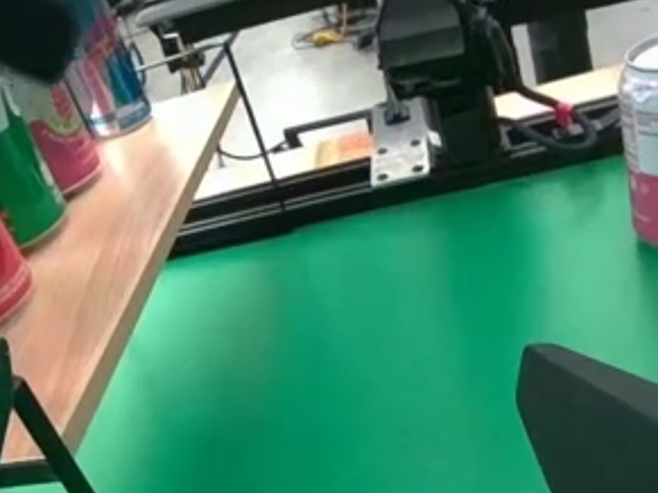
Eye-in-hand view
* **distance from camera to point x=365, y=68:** 308.8 cm.
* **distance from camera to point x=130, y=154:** 49.9 cm.
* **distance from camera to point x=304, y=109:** 291.3 cm.
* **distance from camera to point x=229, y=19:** 99.5 cm.
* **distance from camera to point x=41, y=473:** 24.8 cm.
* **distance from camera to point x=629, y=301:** 46.6 cm.
